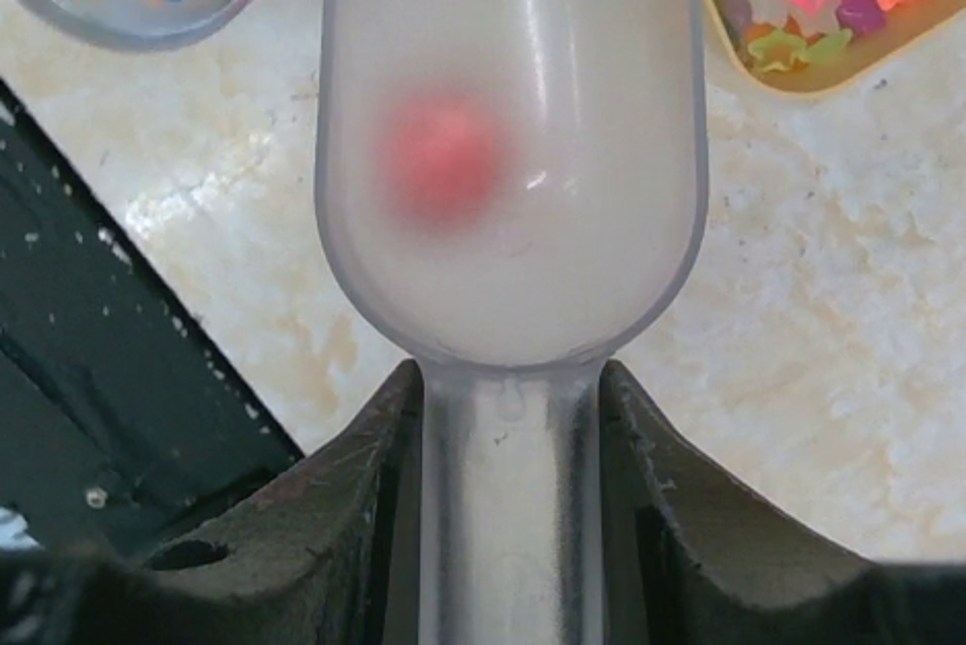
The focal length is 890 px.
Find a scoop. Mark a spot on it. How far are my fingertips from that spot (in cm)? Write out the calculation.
Where the fingertips would meet: at (518, 370), depth ≈ 14.9 cm
Scoop: at (513, 66), depth ≈ 12.1 cm
Ahead = object depth − fingertip depth = 12.1 − 14.9 = -2.8 cm
Right of the fingertips ≈ 0.0 cm
Down from the fingertips ≈ -4.5 cm
Total distance = √(ahead² + right² + down²) = √((-2.8)² + 0.0² + (-4.5)²) = 5.3 cm
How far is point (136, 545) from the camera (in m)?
0.399
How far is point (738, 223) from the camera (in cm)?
40.3
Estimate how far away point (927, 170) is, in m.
0.413
